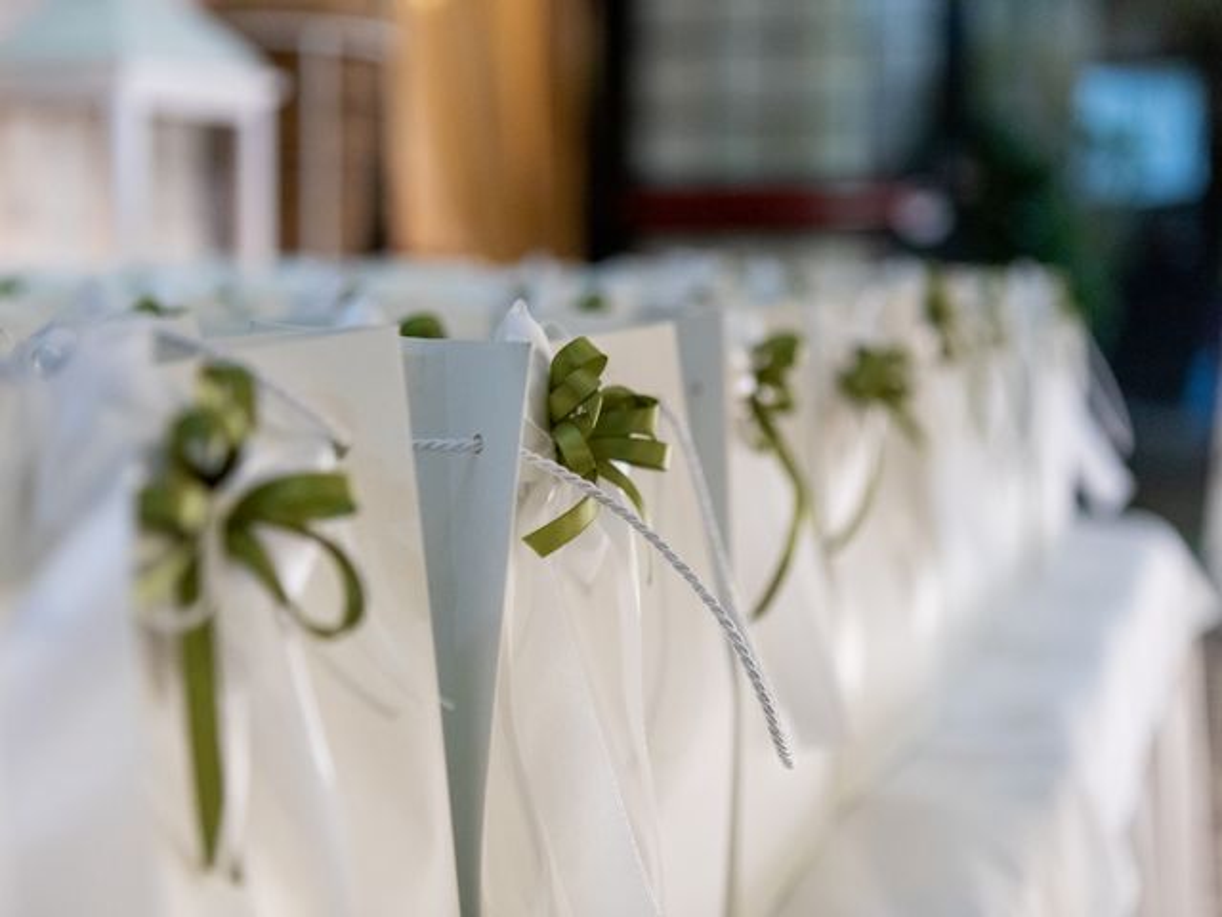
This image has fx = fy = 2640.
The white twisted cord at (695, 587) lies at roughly 64.4 cm from the camera.
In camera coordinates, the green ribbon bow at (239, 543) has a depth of 52.2 cm.
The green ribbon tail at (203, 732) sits 51.9 cm from the camera.
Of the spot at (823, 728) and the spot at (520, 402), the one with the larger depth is the spot at (823, 728).
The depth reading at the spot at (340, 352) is 57.7 cm.
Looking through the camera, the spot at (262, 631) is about 53.3 cm away.
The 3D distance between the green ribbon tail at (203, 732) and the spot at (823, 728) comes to 38.8 cm.
